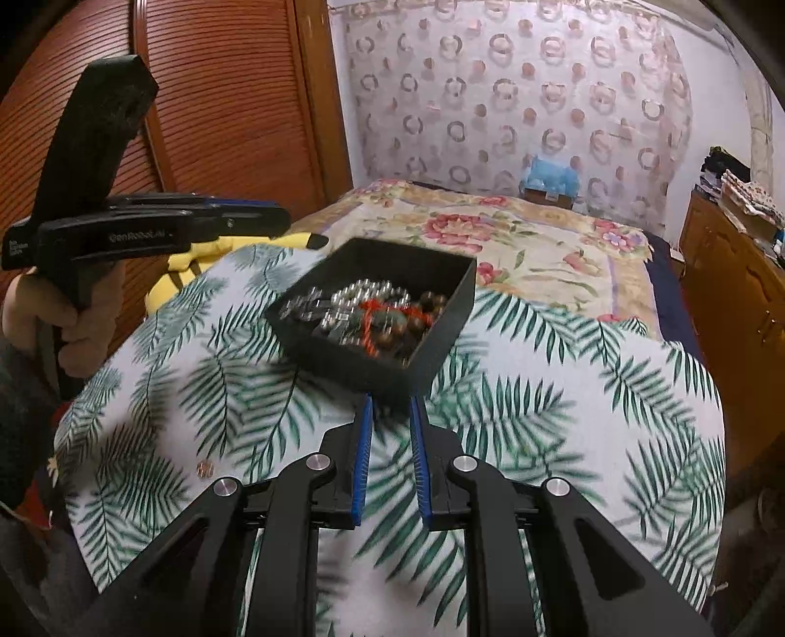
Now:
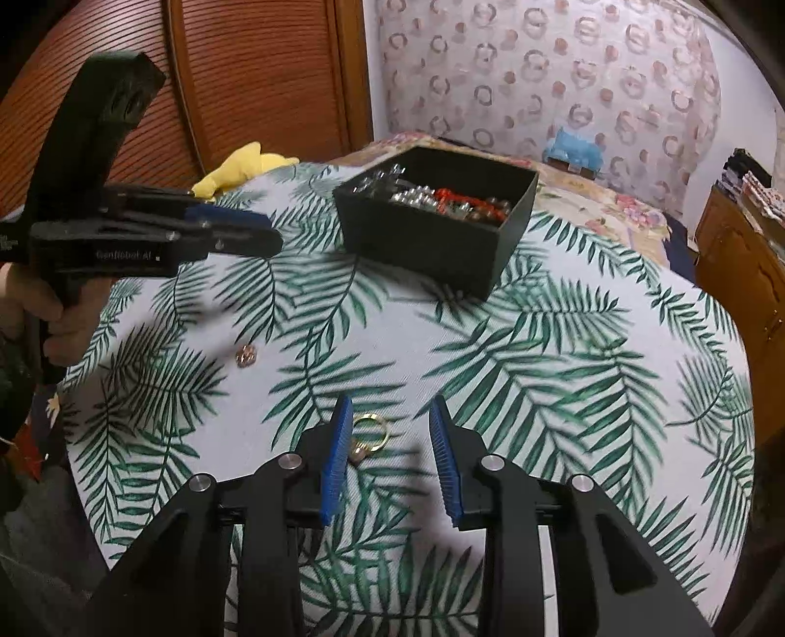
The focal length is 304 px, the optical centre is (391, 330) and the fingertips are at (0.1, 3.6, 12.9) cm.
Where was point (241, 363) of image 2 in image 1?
[201, 475]
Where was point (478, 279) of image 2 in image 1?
[402, 397]
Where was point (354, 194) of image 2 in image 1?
[281, 321]
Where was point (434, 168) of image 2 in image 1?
[375, 259]
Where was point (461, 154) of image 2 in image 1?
[400, 244]
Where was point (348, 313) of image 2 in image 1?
[285, 433]
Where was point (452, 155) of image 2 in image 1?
[391, 245]
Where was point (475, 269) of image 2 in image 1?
[398, 389]
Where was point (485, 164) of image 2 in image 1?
[424, 254]
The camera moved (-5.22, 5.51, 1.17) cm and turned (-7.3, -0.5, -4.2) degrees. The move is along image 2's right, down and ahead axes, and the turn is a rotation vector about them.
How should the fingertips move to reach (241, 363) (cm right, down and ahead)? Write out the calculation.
Match in image 1: (201, 475)
Lens distortion: too large to triangulate
Depth: about 18.2 cm
Right of the camera: about -9.9 cm
Down from the camera: about 2.2 cm
Offset = (right, down, depth) - fingertips = (-9.9, 2.2, 18.2) - (0.1, 3.6, 12.9) = (-10.0, -1.4, 5.3) cm
Between the fingers? no
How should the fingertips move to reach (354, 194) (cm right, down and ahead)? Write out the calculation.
Match in image 1: (281, 321)
Lens distortion: too large to triangulate
Depth: about 19.7 cm
Right of the camera: about -2.6 cm
Down from the camera: about -9.5 cm
Offset = (right, down, depth) - fingertips = (-2.6, -9.5, 19.7) - (0.1, 3.6, 12.9) = (-2.7, -13.1, 6.8) cm
Between the fingers? no
